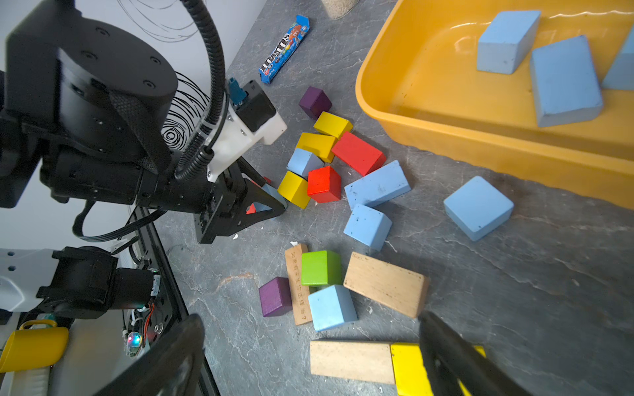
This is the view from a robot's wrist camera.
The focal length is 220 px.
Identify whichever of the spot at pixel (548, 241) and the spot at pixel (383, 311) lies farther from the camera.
The spot at pixel (383, 311).
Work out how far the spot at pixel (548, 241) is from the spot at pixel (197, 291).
41.3 cm.
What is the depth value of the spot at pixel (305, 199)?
27.3 cm.
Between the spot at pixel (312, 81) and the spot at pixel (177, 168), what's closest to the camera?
The spot at pixel (177, 168).
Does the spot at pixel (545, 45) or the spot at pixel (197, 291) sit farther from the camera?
The spot at pixel (197, 291).
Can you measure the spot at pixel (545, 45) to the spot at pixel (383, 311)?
23.9 cm.
